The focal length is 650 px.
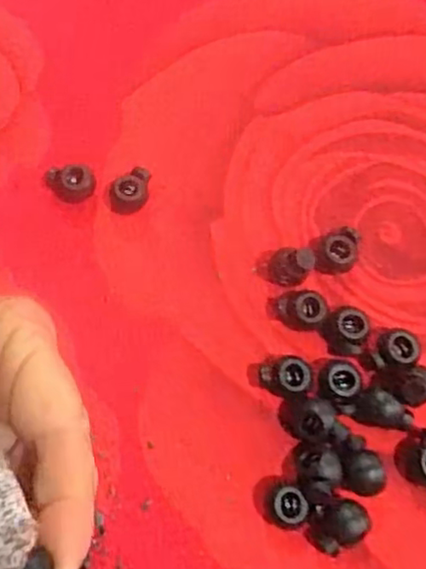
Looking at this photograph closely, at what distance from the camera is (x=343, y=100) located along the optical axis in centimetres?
28.6

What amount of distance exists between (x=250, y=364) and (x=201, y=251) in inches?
1.92

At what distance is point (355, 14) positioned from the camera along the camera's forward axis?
0.976ft

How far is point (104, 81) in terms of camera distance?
0.283 metres

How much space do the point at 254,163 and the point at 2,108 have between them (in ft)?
0.375

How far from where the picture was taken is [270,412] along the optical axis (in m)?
0.253

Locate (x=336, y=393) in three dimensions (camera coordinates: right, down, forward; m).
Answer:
(0.044, 0.039, 0.246)

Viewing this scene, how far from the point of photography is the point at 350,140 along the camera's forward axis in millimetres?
281

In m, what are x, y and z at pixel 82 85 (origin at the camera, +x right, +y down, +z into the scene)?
(-0.059, -0.090, 0.282)

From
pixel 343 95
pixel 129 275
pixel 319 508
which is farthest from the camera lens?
pixel 343 95

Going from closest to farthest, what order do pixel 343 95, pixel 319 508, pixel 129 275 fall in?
pixel 319 508 < pixel 129 275 < pixel 343 95

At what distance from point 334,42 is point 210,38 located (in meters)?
0.057

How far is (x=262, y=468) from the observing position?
0.247 m

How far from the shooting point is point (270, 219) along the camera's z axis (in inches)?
10.68

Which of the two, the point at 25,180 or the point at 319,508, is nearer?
the point at 319,508

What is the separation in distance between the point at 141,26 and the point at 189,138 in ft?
0.202

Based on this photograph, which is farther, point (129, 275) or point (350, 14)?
point (350, 14)

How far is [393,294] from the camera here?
0.267 metres

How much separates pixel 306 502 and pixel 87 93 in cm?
18.8

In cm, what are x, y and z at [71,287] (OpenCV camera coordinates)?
(-5.6, 0.1, 25.6)

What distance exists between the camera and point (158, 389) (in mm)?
252

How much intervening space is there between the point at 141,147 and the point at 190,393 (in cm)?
10.6
